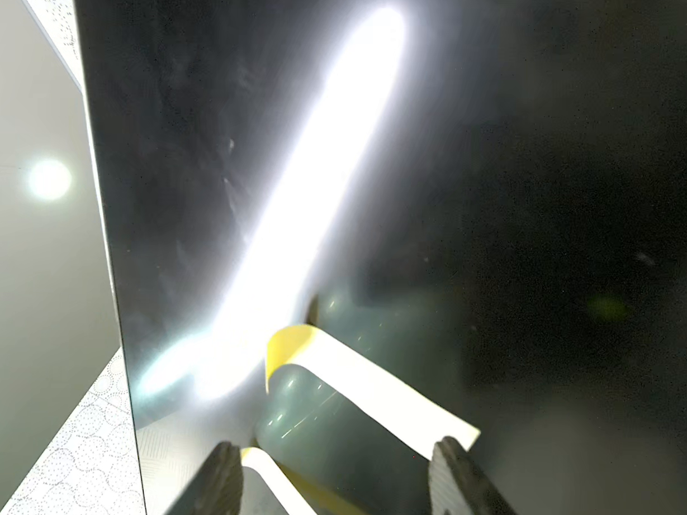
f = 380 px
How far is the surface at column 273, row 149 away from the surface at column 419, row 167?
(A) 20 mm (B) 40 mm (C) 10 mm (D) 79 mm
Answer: (B) 40 mm
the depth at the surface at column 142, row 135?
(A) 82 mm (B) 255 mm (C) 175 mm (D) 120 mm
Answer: (D) 120 mm
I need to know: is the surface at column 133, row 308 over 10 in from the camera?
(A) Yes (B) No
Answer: (B) No
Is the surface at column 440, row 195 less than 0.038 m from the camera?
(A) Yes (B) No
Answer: (B) No
